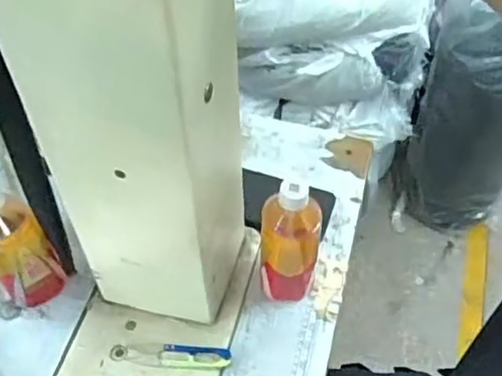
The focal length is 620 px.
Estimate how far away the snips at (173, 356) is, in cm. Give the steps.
Edges: (127, 354), (232, 358)
Real size ≈ 12.1 cm
Size in pixels = √((232 − 127)² + (358 − 354)²) = 105 px
Depth = focal length × real size / size in pixels = 620 × 12.1 / 105 = 71.4 cm
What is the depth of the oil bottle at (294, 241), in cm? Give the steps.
Edges: (296, 181), (286, 302)
Real size ≈ 13.8 cm
Size in pixels = √((296 − 286)² + (302 − 181)²) = 121 px
Depth = focal length × real size / size in pixels = 620 × 13.8 / 121 = 70.7 cm
